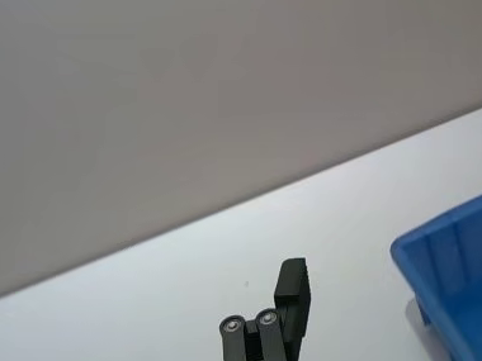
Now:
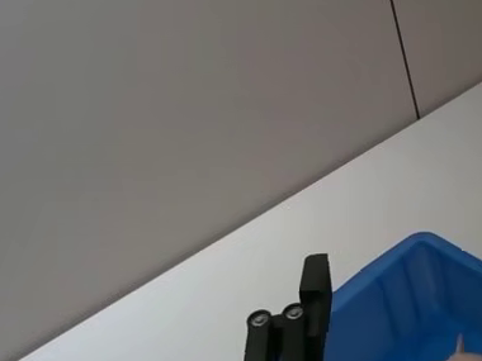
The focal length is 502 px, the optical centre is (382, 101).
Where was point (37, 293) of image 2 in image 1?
[256, 154]
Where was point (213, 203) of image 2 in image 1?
[391, 110]
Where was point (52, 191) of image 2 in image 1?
[274, 77]
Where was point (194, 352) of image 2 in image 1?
[367, 221]
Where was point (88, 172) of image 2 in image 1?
[300, 66]
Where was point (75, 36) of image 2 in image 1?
out of view
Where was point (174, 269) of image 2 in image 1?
[354, 158]
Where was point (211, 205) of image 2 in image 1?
[388, 111]
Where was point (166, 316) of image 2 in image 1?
[347, 191]
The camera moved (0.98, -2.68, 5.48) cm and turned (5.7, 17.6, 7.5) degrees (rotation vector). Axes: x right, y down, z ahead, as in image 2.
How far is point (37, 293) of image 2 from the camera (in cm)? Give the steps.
Match in image 1: (256, 154)
Lens distortion: too large to triangulate
Estimated depth ≈ 43.9 cm
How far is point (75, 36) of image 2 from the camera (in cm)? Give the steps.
Match in image 1: out of view, so can't triangulate
Estimated depth ≈ 42.0 cm
